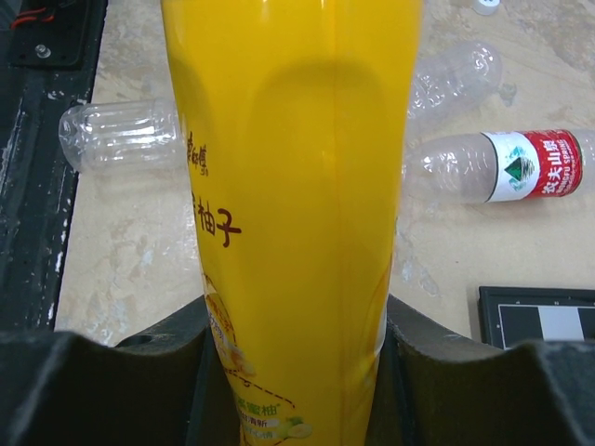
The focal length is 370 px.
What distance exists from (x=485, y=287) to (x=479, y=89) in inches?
7.54

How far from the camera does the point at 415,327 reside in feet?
0.281

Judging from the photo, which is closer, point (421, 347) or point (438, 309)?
point (421, 347)

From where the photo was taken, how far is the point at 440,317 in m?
0.328

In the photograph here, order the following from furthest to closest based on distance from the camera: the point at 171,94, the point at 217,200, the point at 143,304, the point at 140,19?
the point at 140,19
the point at 171,94
the point at 143,304
the point at 217,200

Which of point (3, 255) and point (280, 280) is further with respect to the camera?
point (3, 255)

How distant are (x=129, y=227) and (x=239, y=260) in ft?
1.023

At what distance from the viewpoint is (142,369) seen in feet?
0.165

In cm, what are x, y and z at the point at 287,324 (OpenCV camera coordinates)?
(-0.3, 1.8, 6.8)

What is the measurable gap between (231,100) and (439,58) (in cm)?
36.9

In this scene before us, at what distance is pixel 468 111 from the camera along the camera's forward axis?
15.76 inches

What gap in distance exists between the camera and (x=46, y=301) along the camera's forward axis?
1.016 ft

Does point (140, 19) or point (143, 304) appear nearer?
point (143, 304)

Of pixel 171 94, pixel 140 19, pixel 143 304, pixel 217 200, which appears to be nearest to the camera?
pixel 217 200

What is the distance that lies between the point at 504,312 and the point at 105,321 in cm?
34.2

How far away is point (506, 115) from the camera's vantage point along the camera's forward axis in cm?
40.1

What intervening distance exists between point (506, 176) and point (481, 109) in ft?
0.414

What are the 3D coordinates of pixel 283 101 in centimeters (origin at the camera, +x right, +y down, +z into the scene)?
(-0.3, -1.8, 5.3)

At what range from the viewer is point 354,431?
0.086 meters

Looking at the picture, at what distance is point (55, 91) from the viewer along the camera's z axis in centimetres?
37.2

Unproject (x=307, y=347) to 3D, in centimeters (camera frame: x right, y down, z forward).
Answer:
(0.0, 2.3, 7.0)

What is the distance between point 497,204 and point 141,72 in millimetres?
397

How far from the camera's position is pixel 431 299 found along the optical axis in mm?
332
